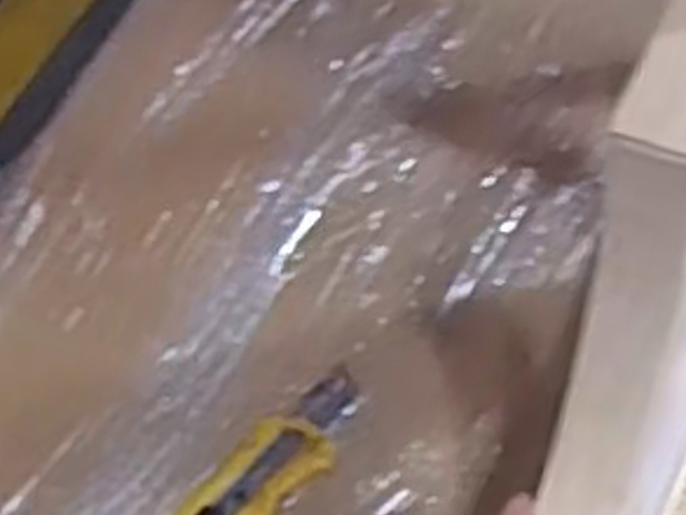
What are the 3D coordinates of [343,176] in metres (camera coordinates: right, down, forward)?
(0.000, -0.038, 0.667)

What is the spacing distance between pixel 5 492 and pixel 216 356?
4.12 inches

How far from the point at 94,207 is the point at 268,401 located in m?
0.14

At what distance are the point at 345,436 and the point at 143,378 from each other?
3.86 inches

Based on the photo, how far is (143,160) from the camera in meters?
0.69

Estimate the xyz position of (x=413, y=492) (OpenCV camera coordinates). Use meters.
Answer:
(0.029, 0.098, 0.587)

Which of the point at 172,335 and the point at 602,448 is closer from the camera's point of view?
the point at 602,448

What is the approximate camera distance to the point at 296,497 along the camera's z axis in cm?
58.7

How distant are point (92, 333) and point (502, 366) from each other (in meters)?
0.18

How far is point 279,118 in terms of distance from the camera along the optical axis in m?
0.69

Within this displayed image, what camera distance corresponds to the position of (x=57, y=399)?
0.63 m

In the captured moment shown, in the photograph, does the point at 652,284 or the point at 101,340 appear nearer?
the point at 652,284

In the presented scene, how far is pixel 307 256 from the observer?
25.55 inches

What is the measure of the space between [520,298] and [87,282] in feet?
0.65

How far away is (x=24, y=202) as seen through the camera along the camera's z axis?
0.69 m

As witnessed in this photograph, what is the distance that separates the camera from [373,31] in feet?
2.33

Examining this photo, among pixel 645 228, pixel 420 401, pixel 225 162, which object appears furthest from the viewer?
pixel 225 162

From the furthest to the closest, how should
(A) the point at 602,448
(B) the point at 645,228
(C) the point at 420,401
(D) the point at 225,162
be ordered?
(D) the point at 225,162 → (C) the point at 420,401 → (A) the point at 602,448 → (B) the point at 645,228

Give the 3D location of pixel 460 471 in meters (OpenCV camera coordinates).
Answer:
(0.049, 0.090, 0.591)

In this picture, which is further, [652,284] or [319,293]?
[319,293]

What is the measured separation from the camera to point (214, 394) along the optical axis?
2.051ft

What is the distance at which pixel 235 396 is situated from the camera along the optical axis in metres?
0.62

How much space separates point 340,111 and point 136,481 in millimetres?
201
